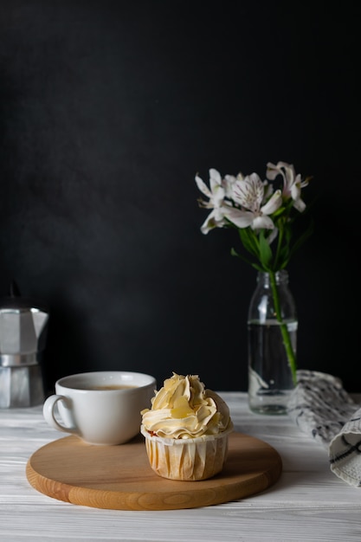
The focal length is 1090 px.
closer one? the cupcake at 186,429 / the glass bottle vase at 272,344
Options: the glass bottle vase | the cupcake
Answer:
the cupcake
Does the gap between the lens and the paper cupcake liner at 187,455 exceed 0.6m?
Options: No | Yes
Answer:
Yes
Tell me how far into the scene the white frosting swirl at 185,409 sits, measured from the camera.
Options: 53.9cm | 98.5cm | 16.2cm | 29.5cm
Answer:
98.5cm
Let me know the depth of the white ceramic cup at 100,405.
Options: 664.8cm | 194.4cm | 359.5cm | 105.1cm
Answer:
105.1cm
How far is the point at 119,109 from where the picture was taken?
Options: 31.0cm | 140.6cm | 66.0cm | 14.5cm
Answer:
140.6cm
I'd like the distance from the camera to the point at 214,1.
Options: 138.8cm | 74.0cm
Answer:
138.8cm
